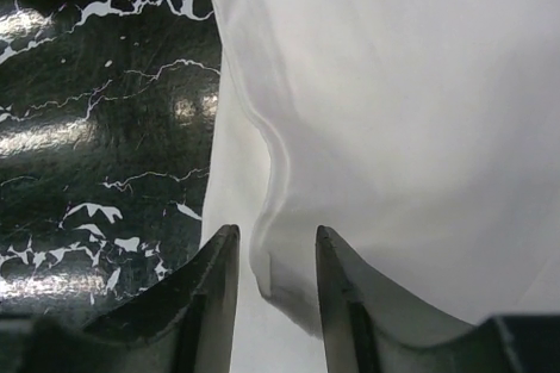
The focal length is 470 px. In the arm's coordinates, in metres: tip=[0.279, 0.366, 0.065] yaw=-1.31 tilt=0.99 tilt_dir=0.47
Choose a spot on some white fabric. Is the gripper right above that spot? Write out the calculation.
White fabric: pixel (441, 53)
Going straight down, the gripper lands at: (307, 233)
Offset right in the image ≈ 0.054 m
Offset up in the image ≈ 0.067 m
Image right, in the arm's axes = (cos(yaw), sin(yaw)) = (cos(-1.31), sin(-1.31)) = (0.258, -0.966)
Image up, in the arm's axes = (-sin(yaw), cos(yaw)) = (0.966, 0.258)
Move = offset right · image right + offset up · image up = 0.054 · (0.258, -0.966) + 0.067 · (0.966, 0.258) = (0.079, -0.035) m
Goal = tip + move = (0.279, 0.366) + (0.079, -0.035) = (0.358, 0.331) m
Distance to move = √(0.079² + (-0.035)²) = 0.086 m
Lined up (within 0.02 m)? 0.086 ≥ 0.02, so no
